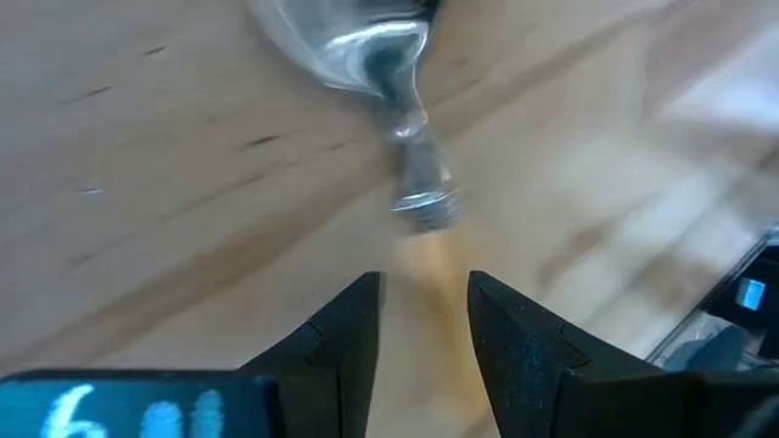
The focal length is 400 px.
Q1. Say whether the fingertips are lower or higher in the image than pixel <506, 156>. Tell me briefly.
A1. In the image, the fingertips appear lower than pixel <506, 156>.

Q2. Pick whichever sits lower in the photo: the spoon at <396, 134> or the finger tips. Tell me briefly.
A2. In the photo, the finger tips appear lower than the spoon at <396, 134>.

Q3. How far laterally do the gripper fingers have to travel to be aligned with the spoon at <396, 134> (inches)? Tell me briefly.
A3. About 0.4 inches to the left.

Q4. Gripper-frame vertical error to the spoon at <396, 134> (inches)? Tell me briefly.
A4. Around 1.7 inches up, I think.

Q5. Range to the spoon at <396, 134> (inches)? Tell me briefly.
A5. 4.0 inches, roughly.

